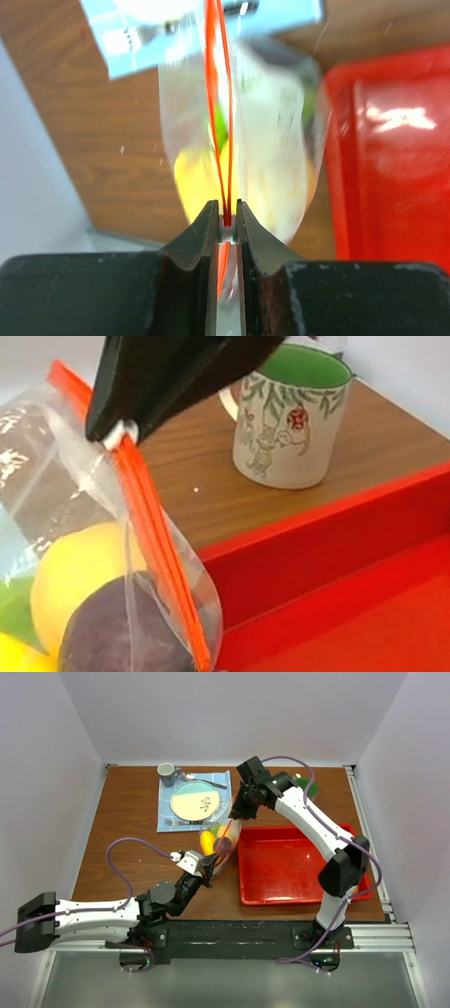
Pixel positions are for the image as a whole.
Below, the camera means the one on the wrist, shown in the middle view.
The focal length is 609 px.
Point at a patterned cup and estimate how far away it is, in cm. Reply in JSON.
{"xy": [290, 411], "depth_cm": 55.5}
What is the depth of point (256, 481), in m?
0.61
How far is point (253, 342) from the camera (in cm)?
22.1
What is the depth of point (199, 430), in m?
0.68
